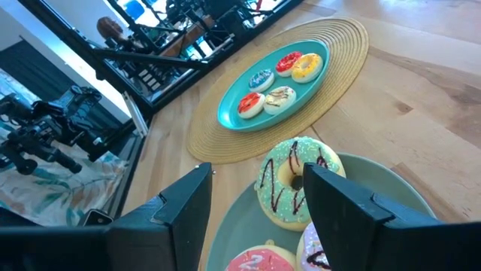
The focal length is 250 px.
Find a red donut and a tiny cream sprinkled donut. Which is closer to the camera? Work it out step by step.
Red donut: pixel (284, 65), depth ≈ 40.5 cm
Tiny cream sprinkled donut: pixel (308, 65), depth ≈ 35.3 cm
Comparison: 35.3 < 40.5
Answer: tiny cream sprinkled donut
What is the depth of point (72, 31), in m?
0.617
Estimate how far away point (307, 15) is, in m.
0.562
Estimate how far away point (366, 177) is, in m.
0.201
